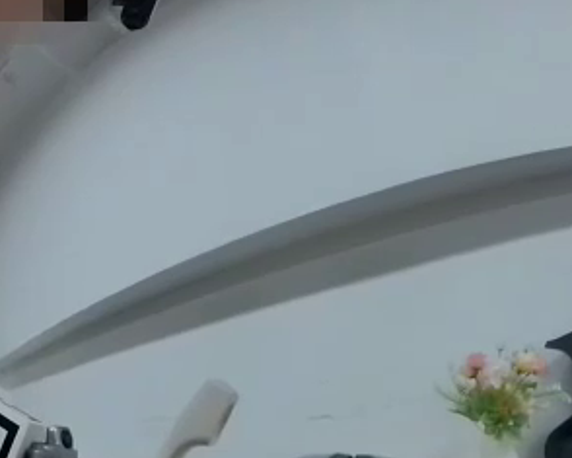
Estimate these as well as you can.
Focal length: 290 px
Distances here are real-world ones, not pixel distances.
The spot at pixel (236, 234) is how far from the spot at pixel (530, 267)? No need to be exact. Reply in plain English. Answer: The Euclidean distance from the spot at pixel (530, 267) to the spot at pixel (236, 234) measures 802 millimeters.
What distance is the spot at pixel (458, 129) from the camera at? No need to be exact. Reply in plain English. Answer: The camera sees the spot at pixel (458, 129) at a depth of 668 millimeters.
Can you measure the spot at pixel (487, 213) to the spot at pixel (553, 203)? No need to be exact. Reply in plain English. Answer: Measured in 3D, the distance from the spot at pixel (487, 213) to the spot at pixel (553, 203) is 209 millimeters.
